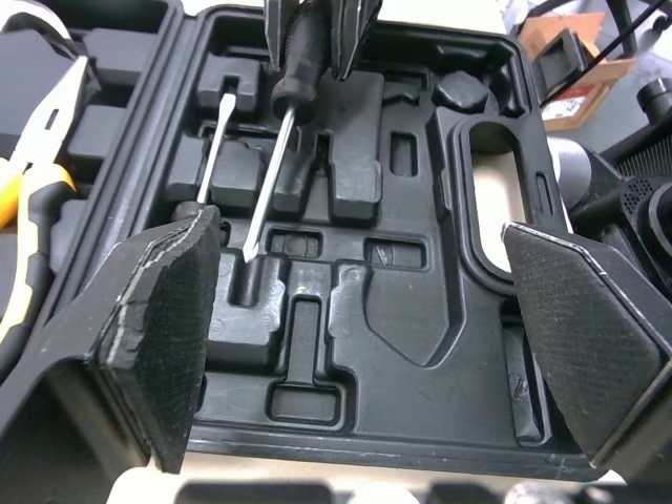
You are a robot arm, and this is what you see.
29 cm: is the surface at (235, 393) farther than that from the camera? no
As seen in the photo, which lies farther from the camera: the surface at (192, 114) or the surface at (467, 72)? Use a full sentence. Looking at the surface at (192, 114) and the surface at (467, 72), the one further back is the surface at (467, 72).
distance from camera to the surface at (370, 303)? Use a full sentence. The camera is separated from the surface at (370, 303) by 17.0 cm.
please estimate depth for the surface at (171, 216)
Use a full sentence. From the viewpoint of this photo, the surface at (171, 216) is 18.7 cm away.
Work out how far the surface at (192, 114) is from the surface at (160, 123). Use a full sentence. The estimated distance from the surface at (160, 123) to the surface at (192, 114) is 2.0 cm.
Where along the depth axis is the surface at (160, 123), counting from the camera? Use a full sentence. Looking through the camera, the surface at (160, 123) is about 19.4 cm away.
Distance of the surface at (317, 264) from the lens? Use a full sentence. Seen from the camera, the surface at (317, 264) lies at a depth of 18.1 cm.
